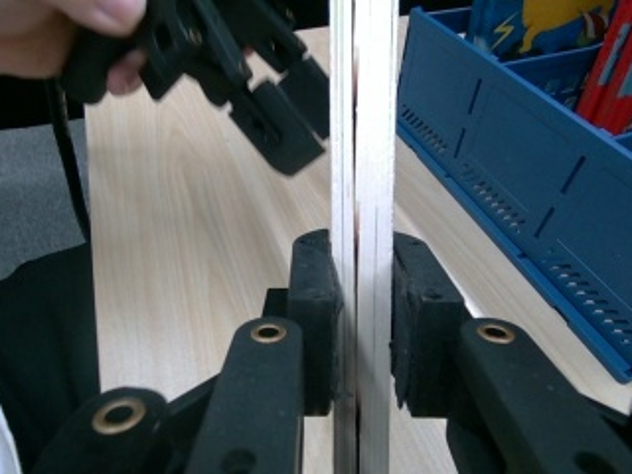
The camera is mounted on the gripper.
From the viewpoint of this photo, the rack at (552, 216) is 0.239 m away.
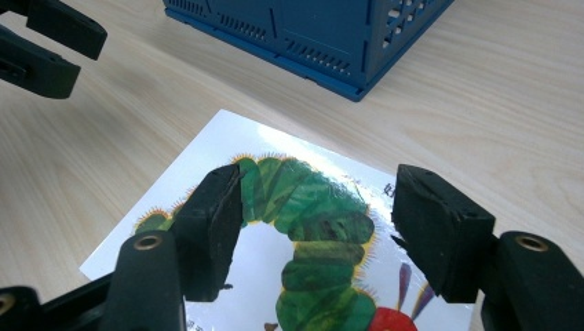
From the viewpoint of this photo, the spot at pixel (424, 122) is 0.207 m away.
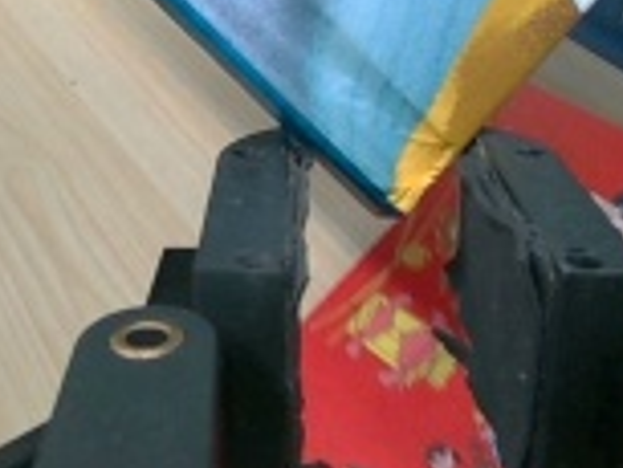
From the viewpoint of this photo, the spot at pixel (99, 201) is 0.289 m away.
